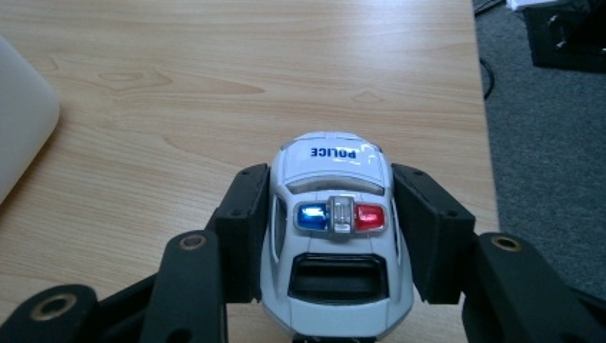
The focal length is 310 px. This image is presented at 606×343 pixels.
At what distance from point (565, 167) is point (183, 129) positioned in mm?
1075

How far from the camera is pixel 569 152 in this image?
35.74 inches

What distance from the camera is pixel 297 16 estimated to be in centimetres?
26.3

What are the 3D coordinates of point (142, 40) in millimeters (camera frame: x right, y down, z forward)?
(-133, -110, 257)

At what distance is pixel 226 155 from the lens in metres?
0.199

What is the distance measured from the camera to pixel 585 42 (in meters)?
1.074

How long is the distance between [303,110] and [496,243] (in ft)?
0.532

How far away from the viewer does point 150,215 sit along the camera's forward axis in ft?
0.595

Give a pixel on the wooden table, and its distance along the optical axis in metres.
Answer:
(216, 93), 0.225 metres

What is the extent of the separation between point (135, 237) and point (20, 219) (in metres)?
0.074

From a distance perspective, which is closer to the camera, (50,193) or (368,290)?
(368,290)

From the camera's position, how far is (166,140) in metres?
0.206

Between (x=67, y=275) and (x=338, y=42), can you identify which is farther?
(x=338, y=42)

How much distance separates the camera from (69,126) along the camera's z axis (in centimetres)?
21.6

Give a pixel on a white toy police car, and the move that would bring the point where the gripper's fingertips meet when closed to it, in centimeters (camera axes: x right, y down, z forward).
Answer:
(332, 236), offset (-0.1, 0.8, -3.2)

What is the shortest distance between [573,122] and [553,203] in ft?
1.029

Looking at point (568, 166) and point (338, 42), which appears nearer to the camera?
point (338, 42)

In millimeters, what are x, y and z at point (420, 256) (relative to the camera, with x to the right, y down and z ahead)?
(31, 22, 80)

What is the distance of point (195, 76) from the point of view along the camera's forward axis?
0.234m
